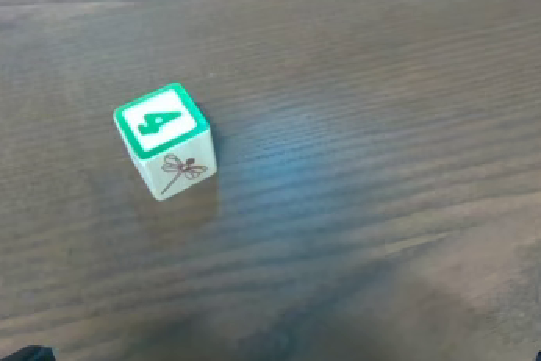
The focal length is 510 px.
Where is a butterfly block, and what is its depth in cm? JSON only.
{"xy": [161, 122], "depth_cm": 19.7}
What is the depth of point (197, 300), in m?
0.192
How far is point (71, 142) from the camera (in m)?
0.228
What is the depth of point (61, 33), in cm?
26.4
